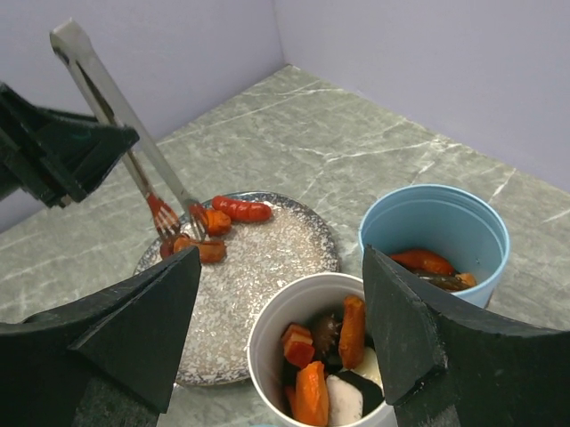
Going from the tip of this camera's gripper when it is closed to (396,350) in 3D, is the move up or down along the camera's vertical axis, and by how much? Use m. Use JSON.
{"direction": "down", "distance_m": 0.020}

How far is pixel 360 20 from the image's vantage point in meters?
0.573

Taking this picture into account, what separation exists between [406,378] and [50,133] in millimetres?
285

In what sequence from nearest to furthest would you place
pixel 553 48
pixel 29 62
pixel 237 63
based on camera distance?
1. pixel 553 48
2. pixel 29 62
3. pixel 237 63

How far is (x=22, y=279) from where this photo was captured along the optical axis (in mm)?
542

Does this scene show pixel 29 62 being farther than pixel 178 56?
No

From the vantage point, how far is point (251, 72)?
2.624ft

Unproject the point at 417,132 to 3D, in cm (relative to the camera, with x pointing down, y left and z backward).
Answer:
(-12.9, -20.4, -56.8)

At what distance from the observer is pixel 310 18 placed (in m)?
0.675

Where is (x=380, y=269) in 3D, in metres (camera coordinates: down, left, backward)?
(0.019, -0.030, -0.116)

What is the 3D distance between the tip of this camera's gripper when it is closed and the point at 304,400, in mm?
163

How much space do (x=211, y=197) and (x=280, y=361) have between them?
33.6 centimetres

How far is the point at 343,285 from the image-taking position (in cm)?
27.0

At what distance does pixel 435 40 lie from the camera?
48.1 cm

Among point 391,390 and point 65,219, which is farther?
point 65,219

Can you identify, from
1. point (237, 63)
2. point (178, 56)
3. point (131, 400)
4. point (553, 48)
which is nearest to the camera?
point (131, 400)

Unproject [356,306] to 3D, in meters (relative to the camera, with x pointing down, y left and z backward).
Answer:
(0.073, -0.050, -0.269)

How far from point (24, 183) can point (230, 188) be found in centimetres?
33.7

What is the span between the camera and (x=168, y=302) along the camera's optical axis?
112 millimetres

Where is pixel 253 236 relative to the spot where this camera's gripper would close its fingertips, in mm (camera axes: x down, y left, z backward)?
(16, 48, -339)

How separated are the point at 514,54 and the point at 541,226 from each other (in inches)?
8.12

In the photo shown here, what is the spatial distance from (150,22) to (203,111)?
0.203m

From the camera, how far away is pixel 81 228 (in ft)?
1.941

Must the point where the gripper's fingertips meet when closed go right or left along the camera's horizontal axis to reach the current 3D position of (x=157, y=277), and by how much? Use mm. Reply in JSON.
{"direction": "left", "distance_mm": 35}

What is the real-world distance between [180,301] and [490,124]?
49.9cm

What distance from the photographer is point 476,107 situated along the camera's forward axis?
48.3cm

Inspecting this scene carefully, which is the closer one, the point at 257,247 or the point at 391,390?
the point at 391,390
